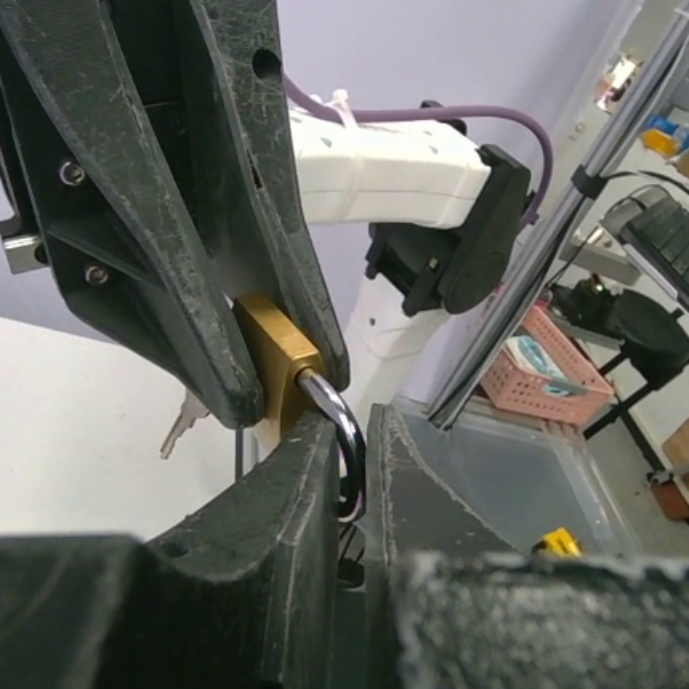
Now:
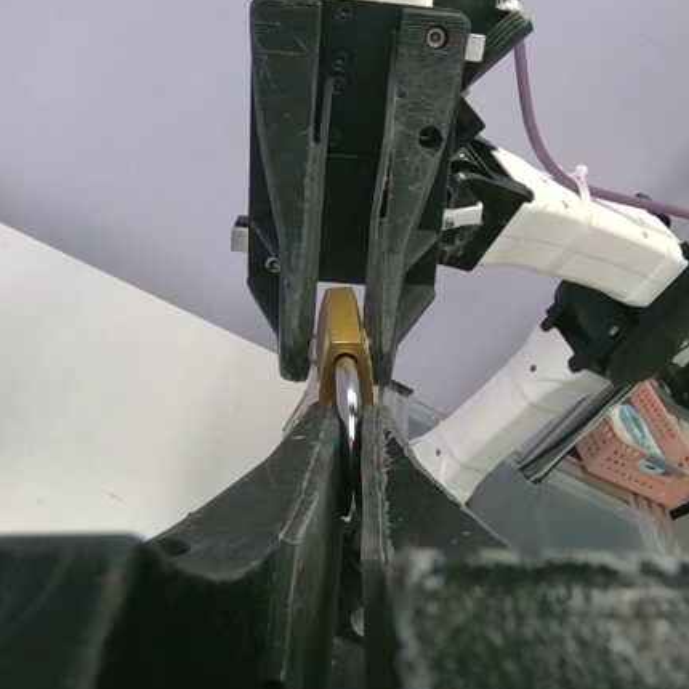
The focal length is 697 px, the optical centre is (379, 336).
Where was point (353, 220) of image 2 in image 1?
moved
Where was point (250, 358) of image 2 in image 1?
[120, 362]
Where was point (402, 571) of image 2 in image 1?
on the gripper
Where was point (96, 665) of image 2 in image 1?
on the gripper
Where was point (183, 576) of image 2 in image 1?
on the gripper
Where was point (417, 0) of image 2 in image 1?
out of view
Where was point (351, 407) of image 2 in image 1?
moved
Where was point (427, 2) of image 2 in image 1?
out of view
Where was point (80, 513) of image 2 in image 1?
out of view
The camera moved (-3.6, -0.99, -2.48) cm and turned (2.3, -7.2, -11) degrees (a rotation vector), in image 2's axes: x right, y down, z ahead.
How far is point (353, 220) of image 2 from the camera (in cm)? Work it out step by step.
Same point in image 1: it moved, so can't triangulate
Depth ~ 25.6 cm
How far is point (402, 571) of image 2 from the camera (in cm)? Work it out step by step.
Same point in image 1: it moves with the camera, so can't triangulate
Depth ~ 3.5 cm
